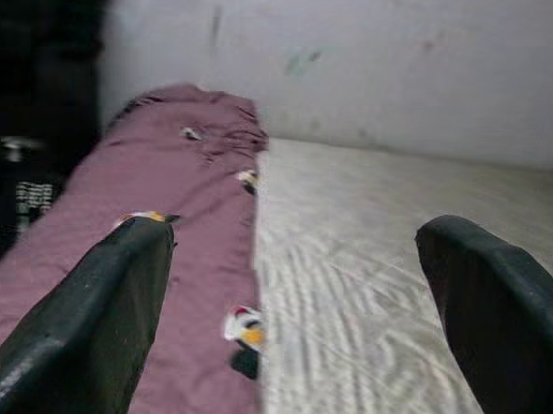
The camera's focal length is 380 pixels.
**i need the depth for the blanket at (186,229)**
approximately 0.75 meters

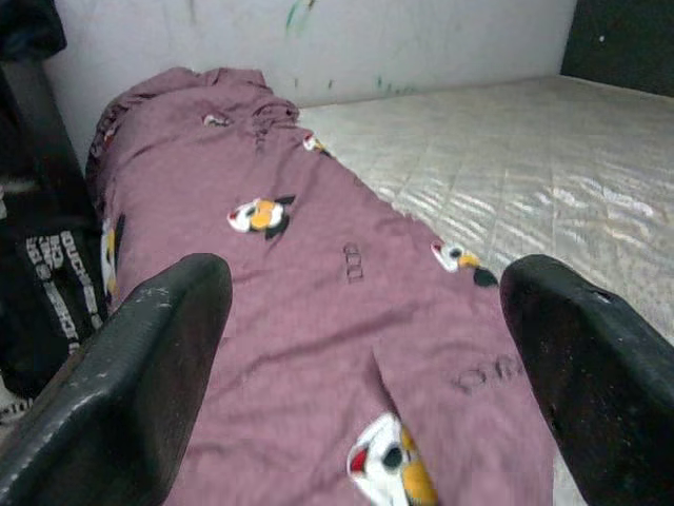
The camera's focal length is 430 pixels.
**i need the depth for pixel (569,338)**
approximately 0.07 meters

